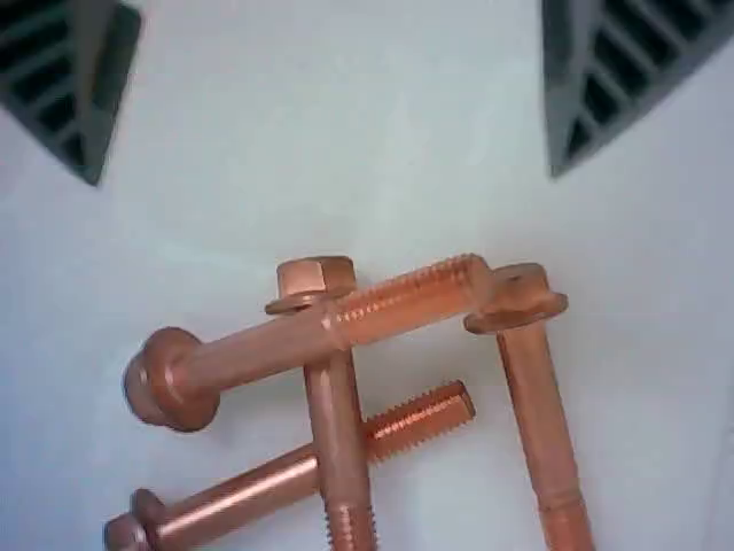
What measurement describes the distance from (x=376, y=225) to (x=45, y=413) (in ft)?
0.531

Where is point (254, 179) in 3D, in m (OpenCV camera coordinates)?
(-0.049, -0.042, 0.227)

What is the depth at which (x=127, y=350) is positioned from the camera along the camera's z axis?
0.221 m

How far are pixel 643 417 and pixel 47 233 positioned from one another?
263mm

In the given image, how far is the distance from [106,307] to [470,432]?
0.534ft

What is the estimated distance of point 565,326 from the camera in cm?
21.2

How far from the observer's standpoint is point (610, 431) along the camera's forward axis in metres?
0.207

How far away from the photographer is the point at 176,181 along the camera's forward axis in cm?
22.9

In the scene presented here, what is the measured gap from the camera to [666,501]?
0.204 metres

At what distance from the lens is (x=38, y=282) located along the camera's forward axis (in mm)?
227

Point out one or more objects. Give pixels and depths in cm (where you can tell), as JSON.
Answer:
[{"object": "white foam mat", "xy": [379, 149], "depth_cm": 22.5}, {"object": "loose copper bolts", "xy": [344, 390]}]

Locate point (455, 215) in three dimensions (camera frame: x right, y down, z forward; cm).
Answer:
(3.8, -2.6, 22.0)

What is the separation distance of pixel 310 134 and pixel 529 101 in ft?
0.313

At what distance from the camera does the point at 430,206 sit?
22.1cm

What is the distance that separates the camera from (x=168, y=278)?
22.4 centimetres
